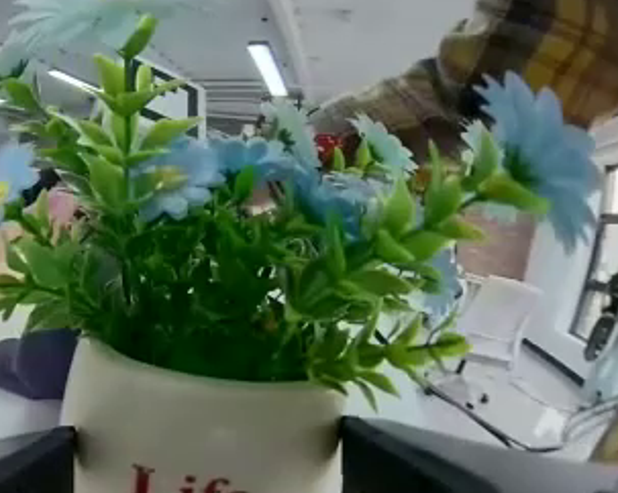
Range to the spot at pixel column 378, row 33? -> About 2.88m.
Find the depth of the spot at pixel column 382, row 19. -> About 2.65m.
What is the Euclidean distance between the spot at pixel column 378, row 33 and the spot at pixel column 353, row 25? -> About 0.26m.
Straight-line distance, the spot at pixel column 243, row 1 to the spot at pixel column 382, row 19? -> About 1.27m.
How far is the spot at pixel column 243, row 1 from me, looking through this camera? -> About 2.52m.
What's the length of the vector from the spot at pixel column 343, row 9 to the spot at pixel column 211, row 25? -> About 1.41m.
Tell me if the spot at pixel column 343, row 9 is beyond 2m from the camera. -> Yes.
